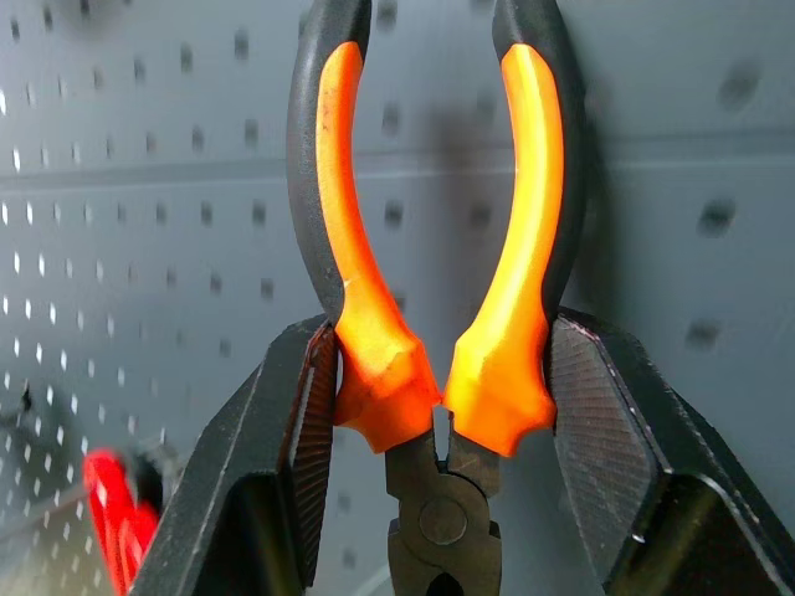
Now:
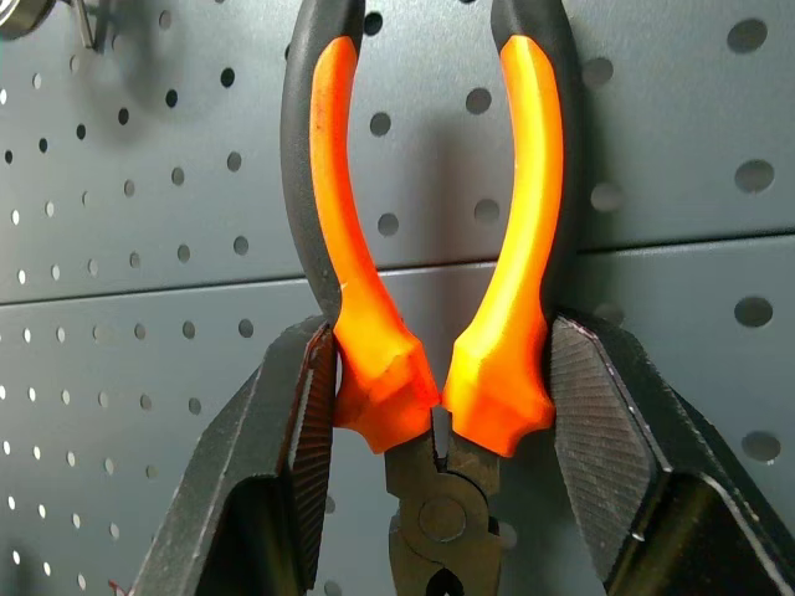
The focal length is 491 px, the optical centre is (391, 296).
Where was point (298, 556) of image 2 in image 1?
on the gripper
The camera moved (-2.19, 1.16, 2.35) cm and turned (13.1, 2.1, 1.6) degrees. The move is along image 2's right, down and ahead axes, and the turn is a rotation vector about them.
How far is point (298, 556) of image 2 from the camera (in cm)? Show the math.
In image 1: it moves with the camera, so can't triangulate
Depth by eye ≈ 6.7 cm
